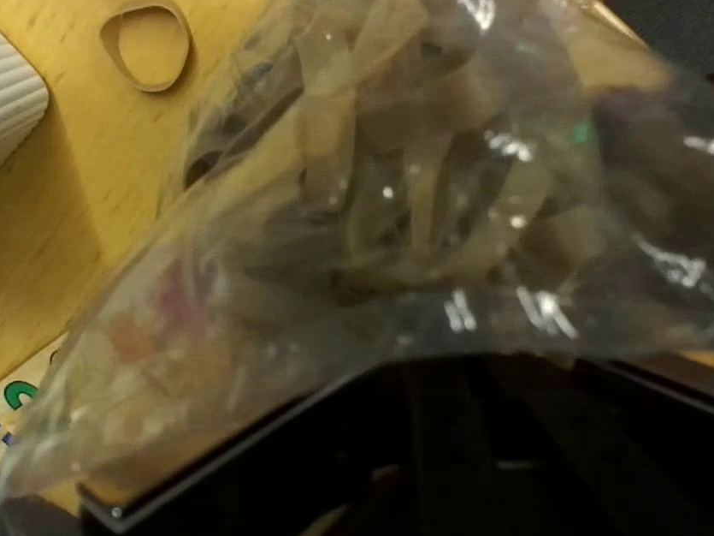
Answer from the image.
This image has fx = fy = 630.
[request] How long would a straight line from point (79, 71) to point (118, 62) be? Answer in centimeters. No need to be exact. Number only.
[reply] 2
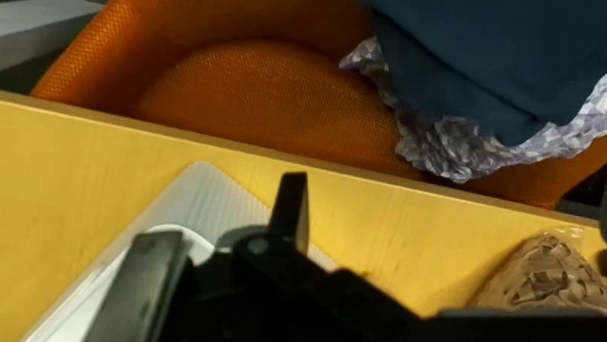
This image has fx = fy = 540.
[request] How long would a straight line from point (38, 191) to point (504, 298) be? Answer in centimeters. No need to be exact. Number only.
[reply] 44
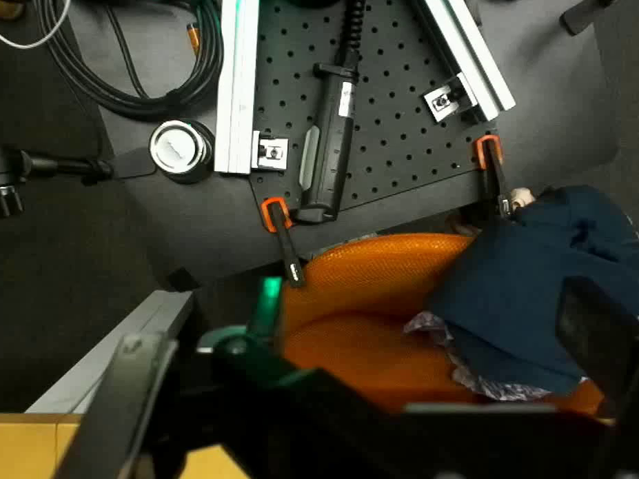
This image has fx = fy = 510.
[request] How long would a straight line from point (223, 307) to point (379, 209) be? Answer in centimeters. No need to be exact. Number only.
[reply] 89
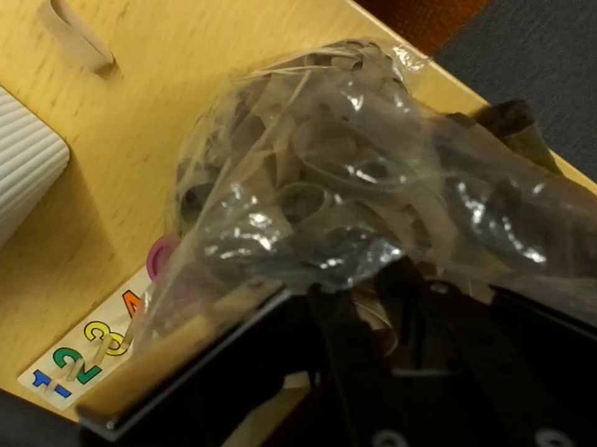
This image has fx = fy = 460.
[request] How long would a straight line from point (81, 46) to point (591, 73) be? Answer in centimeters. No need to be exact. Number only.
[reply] 110
